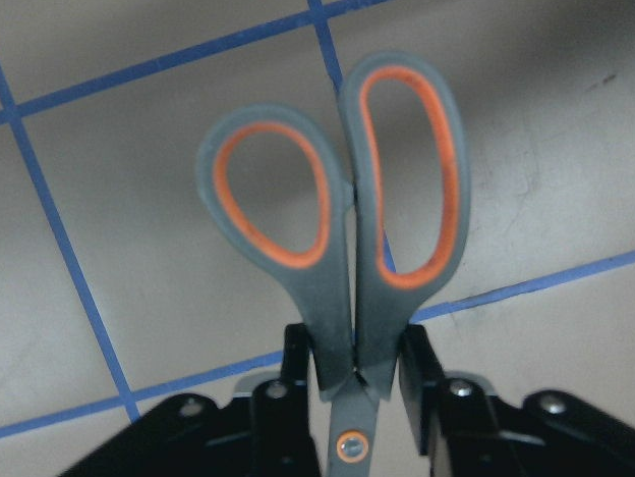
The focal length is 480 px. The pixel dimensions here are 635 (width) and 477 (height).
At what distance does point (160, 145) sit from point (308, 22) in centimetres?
13.1

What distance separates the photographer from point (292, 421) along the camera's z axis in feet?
0.328

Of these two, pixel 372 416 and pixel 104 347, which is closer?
pixel 372 416

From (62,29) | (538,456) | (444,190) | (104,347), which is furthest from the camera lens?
(104,347)

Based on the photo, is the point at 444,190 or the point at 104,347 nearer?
the point at 444,190

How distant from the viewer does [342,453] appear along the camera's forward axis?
0.512 ft

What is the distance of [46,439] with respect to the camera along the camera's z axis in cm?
37.7

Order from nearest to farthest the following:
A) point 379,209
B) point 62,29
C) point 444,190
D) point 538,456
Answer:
point 538,456 → point 379,209 → point 444,190 → point 62,29

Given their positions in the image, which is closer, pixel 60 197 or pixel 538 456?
pixel 538 456

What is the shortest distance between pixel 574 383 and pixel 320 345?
0.305 metres

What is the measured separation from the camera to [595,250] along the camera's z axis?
34.6 centimetres

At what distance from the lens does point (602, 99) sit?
0.326 metres

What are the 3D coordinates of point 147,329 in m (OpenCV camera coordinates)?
(-0.127, 0.068, 0.357)

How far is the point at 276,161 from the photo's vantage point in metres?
0.334

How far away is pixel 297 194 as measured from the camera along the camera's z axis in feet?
1.112

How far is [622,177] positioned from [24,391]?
0.474 metres

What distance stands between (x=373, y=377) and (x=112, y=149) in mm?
265

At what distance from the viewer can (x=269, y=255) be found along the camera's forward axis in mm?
140

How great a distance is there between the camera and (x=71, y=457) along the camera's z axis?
0.380m

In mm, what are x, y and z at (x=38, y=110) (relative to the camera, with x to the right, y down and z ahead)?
(-193, -88, 330)

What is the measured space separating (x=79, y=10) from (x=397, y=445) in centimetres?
38.9

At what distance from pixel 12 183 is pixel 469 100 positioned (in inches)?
12.84

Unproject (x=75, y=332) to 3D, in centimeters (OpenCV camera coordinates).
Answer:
(-18.2, 7.1, 36.1)
